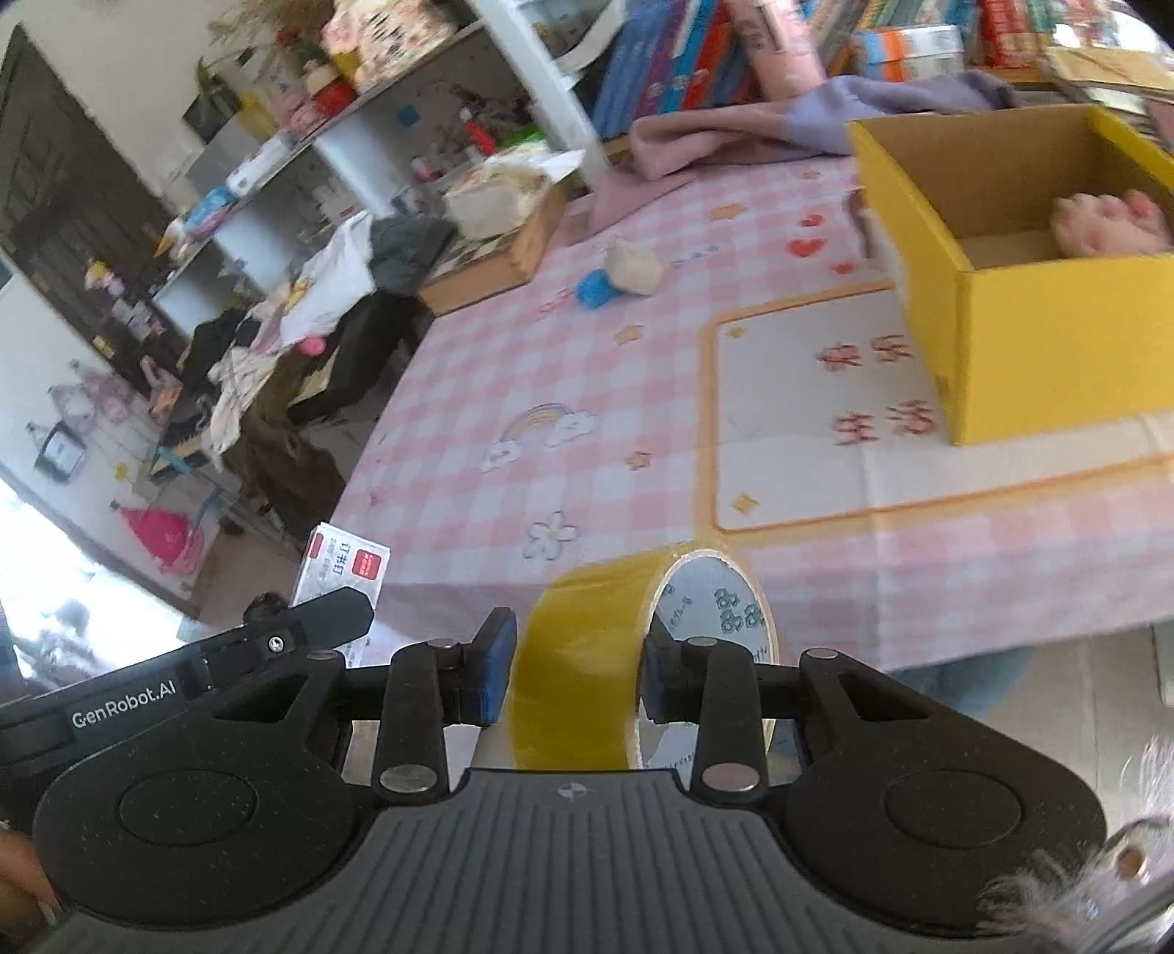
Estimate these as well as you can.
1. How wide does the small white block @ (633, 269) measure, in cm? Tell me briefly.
Measured across, the small white block @ (633, 269) comes to 5.3 centimeters.
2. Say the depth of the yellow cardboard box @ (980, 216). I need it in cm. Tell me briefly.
Relative to the camera, the yellow cardboard box @ (980, 216) sits at a depth of 30.6 centimeters.
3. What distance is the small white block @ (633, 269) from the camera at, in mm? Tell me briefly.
From the lens, the small white block @ (633, 269) is about 453 millimeters away.
